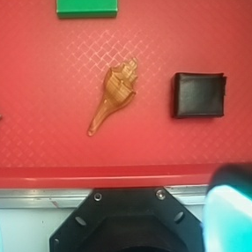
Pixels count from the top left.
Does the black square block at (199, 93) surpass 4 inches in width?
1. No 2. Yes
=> 1
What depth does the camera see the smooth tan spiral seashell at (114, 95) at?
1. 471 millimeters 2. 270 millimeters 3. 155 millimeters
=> 2
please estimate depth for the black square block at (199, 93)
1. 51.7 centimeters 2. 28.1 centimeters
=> 2
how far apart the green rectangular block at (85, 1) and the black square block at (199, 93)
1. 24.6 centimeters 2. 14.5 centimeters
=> 2
